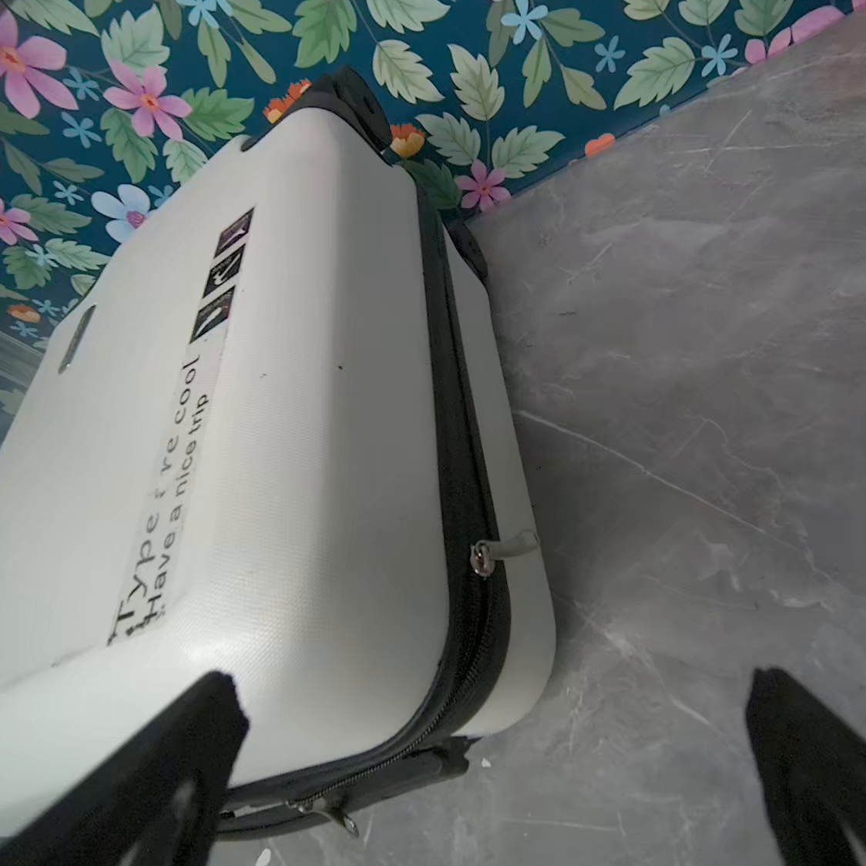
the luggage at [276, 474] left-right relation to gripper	Left
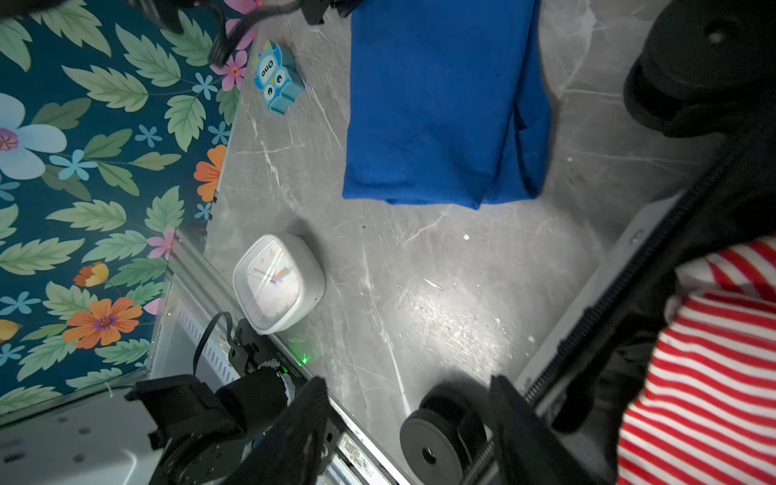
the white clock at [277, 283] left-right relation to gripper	Left
